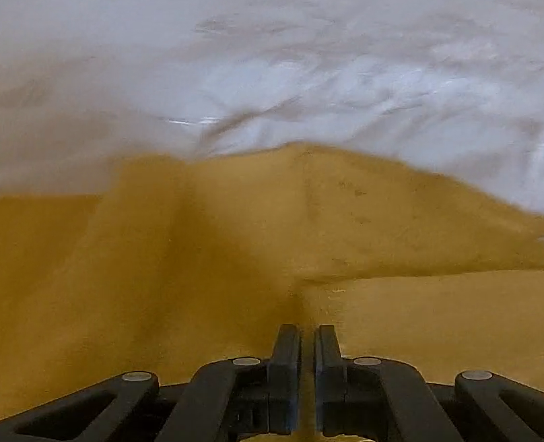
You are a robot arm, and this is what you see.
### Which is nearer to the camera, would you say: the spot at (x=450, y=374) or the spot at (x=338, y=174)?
the spot at (x=450, y=374)

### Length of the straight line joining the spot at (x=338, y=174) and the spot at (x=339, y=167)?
approx. 0.2 inches

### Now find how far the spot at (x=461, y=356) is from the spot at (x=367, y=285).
approx. 1.6 inches

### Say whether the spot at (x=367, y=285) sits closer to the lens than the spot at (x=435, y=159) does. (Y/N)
Y

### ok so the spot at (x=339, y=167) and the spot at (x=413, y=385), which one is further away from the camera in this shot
the spot at (x=339, y=167)

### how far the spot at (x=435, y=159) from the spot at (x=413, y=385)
approx. 6.4 inches

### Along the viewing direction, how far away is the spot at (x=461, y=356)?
approx. 6.2 inches

